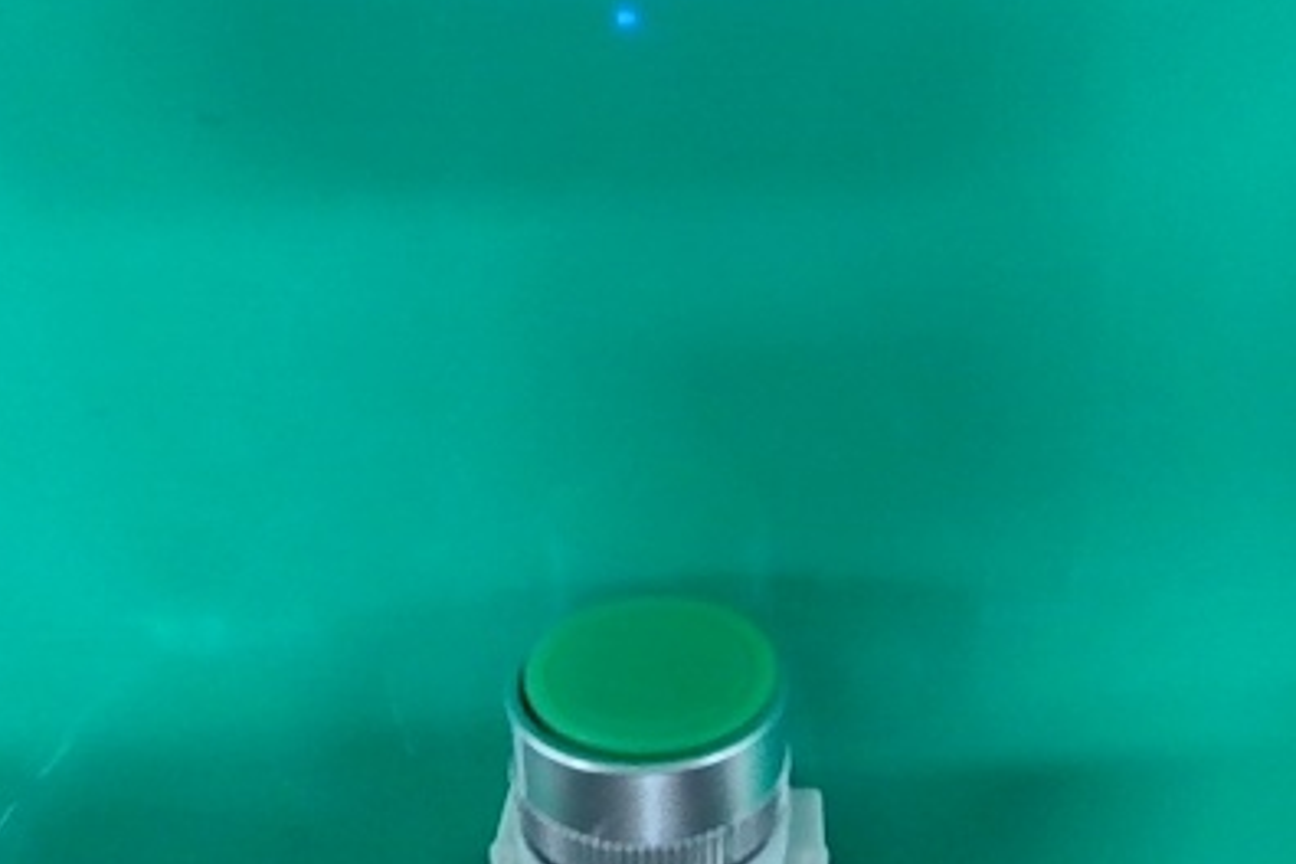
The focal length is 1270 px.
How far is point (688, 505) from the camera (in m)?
0.135
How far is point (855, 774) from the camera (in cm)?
15.4
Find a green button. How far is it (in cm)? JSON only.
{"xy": [649, 682], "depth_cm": 12.2}
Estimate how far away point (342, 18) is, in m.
0.111
